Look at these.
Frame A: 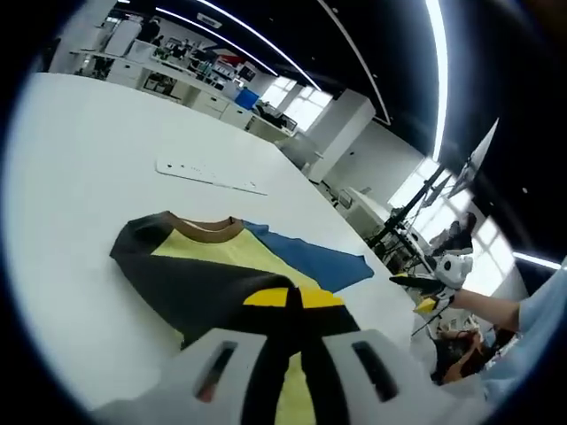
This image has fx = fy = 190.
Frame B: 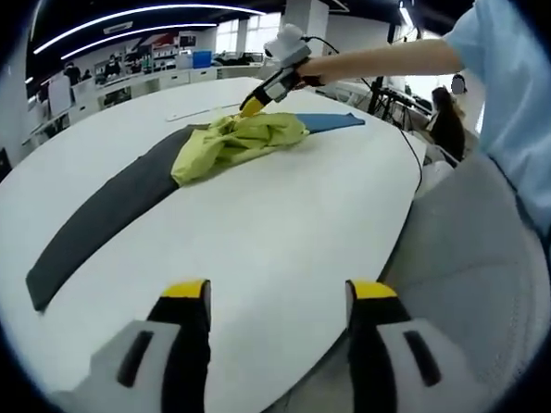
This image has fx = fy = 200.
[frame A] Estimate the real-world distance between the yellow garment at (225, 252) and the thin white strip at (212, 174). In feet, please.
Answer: ~0.7ft
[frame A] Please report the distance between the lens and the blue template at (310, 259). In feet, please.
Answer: ~1.2ft
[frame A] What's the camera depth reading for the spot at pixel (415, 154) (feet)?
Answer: ~13.2ft
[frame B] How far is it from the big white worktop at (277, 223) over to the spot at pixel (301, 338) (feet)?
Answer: ~0.4ft
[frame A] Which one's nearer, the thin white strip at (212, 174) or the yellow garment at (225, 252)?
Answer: The yellow garment
